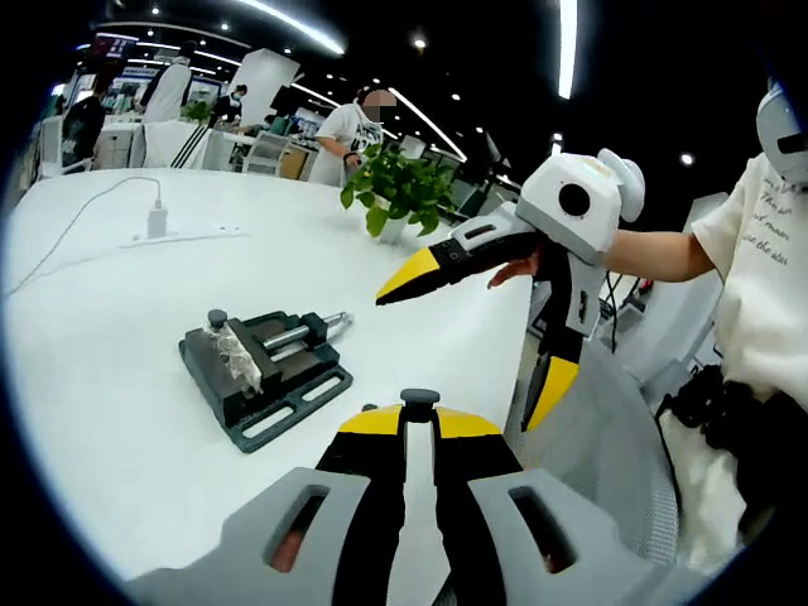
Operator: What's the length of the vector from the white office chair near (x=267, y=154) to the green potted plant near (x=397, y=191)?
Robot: around 2759 mm
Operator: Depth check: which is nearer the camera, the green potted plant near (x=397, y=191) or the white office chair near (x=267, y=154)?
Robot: the green potted plant
